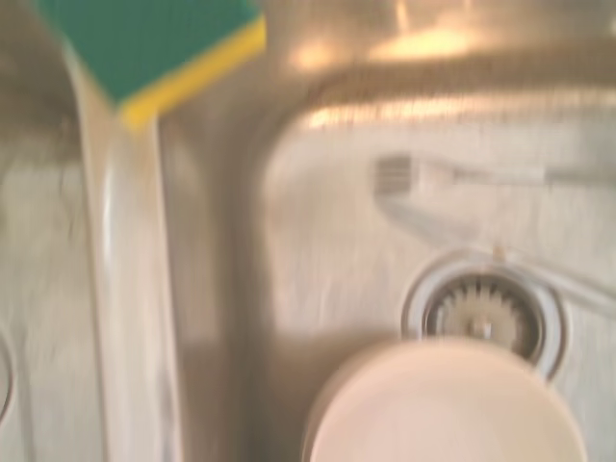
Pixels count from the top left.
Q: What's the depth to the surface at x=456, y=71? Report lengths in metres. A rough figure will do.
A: About 0.43 metres
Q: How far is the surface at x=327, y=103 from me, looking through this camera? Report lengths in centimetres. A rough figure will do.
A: About 43 centimetres
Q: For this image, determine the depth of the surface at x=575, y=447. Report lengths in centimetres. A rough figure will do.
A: About 32 centimetres
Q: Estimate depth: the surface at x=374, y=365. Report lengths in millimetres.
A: About 318 millimetres
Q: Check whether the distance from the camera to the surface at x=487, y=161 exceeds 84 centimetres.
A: Nope
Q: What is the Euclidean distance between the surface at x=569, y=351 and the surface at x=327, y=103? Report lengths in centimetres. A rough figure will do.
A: About 25 centimetres
